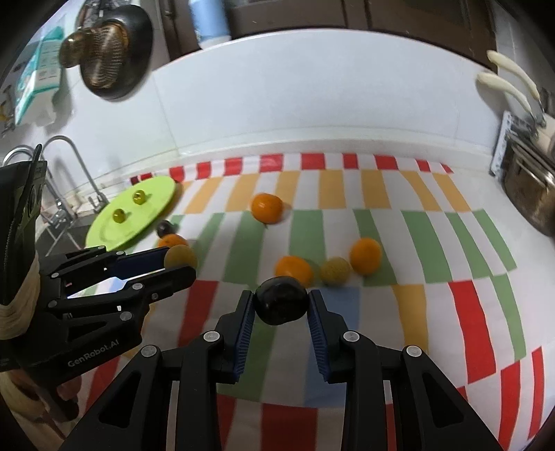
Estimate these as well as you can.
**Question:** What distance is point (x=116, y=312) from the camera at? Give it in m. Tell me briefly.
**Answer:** Looking through the camera, point (x=116, y=312) is about 0.086 m away.

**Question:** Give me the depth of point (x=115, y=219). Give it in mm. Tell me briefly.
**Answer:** Relative to the camera, point (x=115, y=219) sits at a depth of 320 mm.

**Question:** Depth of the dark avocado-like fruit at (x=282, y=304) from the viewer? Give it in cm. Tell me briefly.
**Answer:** The dark avocado-like fruit at (x=282, y=304) has a depth from the camera of 11.0 cm.

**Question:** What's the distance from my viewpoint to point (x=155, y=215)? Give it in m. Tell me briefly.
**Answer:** The estimated depth of point (x=155, y=215) from the camera is 0.296 m.

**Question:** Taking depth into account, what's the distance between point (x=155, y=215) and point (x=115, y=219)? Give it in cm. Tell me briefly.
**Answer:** The Euclidean distance from point (x=155, y=215) to point (x=115, y=219) measures 12.2 cm.

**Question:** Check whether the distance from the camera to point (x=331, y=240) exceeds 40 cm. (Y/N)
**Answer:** N

